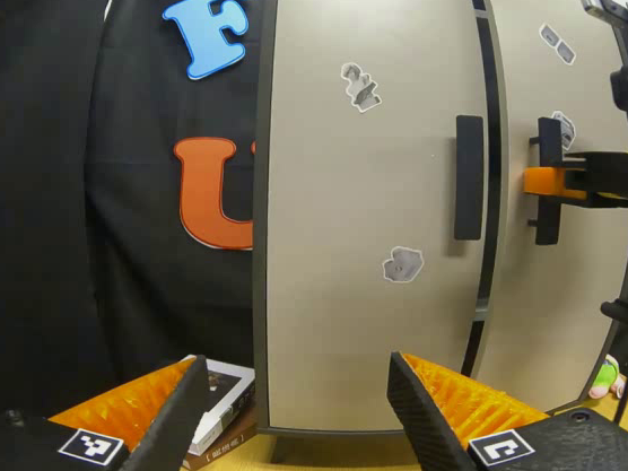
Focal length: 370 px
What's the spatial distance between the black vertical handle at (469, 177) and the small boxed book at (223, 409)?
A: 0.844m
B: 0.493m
B: 0.493m
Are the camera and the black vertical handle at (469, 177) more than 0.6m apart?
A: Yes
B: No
B: No
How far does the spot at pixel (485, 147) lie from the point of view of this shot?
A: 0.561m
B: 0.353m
B: 0.353m
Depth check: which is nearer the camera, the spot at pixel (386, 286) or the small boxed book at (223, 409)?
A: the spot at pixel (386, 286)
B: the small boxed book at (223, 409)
A: the spot at pixel (386, 286)
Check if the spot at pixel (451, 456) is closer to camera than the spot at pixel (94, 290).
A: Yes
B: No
A: Yes
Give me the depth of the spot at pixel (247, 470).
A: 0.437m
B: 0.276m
A: 0.437m
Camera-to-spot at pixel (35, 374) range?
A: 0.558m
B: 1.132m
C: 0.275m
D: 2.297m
A: 0.558m
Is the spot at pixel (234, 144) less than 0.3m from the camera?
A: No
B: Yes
A: No
